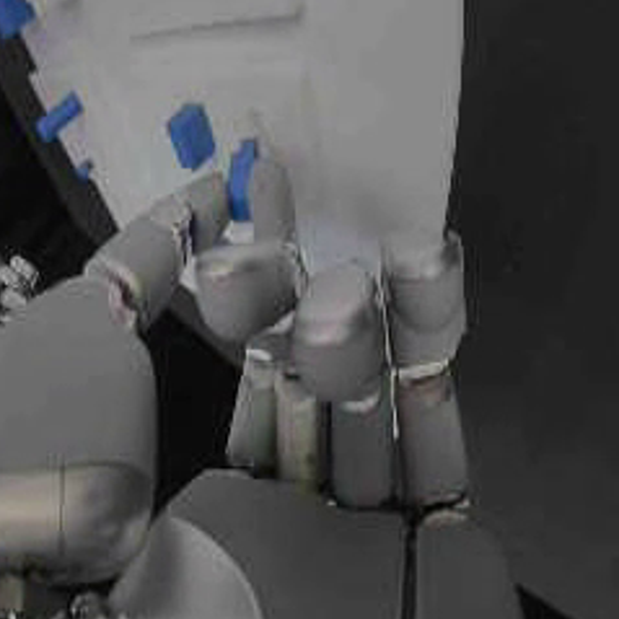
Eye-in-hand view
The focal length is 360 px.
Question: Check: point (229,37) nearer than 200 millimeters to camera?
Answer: yes

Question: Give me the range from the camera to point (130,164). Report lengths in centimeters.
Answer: approximately 23.9 centimeters

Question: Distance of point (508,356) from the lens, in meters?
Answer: approximately 0.160 meters

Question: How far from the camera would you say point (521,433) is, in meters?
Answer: approximately 0.188 meters

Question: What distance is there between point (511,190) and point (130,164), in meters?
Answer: approximately 0.251 meters

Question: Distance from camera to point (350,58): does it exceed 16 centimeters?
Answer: no

